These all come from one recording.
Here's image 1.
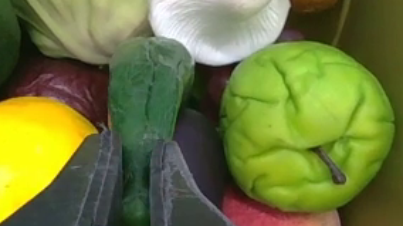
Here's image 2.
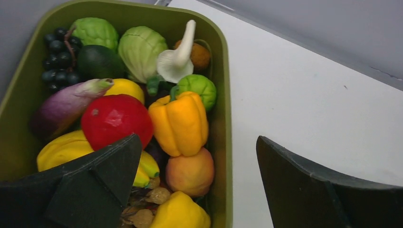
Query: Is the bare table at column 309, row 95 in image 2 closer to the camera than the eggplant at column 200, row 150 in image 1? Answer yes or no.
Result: no
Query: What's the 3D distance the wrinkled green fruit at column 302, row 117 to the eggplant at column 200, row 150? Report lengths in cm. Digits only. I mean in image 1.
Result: 4.3
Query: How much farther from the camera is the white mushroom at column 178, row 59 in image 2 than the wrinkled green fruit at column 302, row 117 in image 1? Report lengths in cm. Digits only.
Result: 9.2
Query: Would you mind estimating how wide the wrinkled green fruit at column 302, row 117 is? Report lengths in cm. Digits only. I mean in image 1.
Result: 6.5
